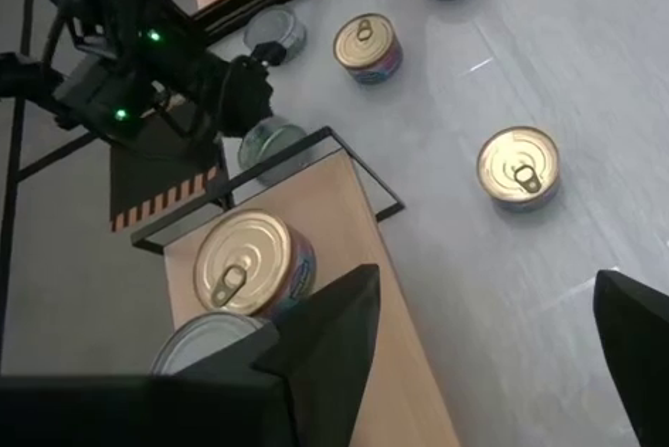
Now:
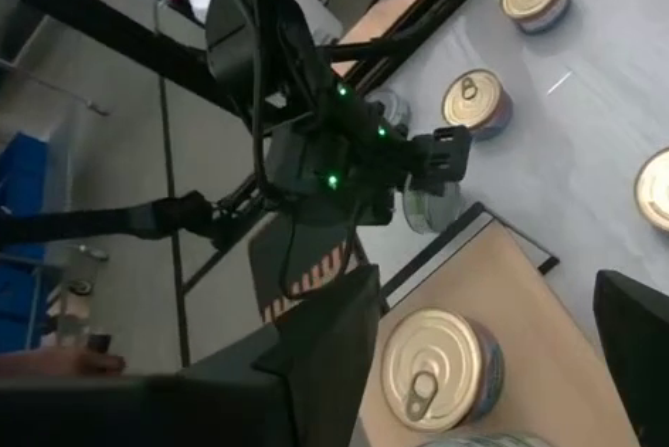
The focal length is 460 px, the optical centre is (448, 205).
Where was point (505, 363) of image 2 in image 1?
[316, 274]
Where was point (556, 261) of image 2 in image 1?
[401, 208]
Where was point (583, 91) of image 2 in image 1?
[467, 62]
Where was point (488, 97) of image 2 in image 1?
[379, 44]
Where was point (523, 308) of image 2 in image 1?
[346, 230]
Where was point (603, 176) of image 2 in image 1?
[461, 142]
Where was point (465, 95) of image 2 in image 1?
[359, 36]
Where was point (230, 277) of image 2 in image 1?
[83, 172]
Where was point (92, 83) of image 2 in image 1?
out of view
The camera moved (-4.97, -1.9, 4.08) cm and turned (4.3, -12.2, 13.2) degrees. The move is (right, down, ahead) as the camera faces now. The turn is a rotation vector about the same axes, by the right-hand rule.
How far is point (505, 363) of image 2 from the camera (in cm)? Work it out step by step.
Match in image 1: (316, 274)
Lens distortion: small
Without the rotation = (316, 274) rotated by (-4.3, 12.2, -13.2) degrees = (438, 324)
Shift in x = 438 - 505 = -67 px
Pixels from centre = 438 - 448 = -10 px
Depth = (focal length * move right - pixels from centre * move ahead) / shift = (460 * (-4.97) - (-10) * 4.08) / (-67) = (-2286.2 - (-40.8)) / (-67) = -2245.4 / (-67) = 33.5 cm
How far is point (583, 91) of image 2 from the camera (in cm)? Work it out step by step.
Match in image 1: (467, 62)
Lens distortion: small
Without the rotation = (467, 62) rotated by (-4.3, 12.2, -13.2) degrees = (535, 84)
Shift in x = 535 - 583 = -48 px
Pixels from centre = 535 - 448 = 87 px
Depth = (focal length * move right - pixels from centre * move ahead) / shift = (460 * (-4.97) - 87 * 4.08) / (-48) = (-2286.2 - 354.96) / (-48) = -2641.16 / (-48) = 55.0 cm
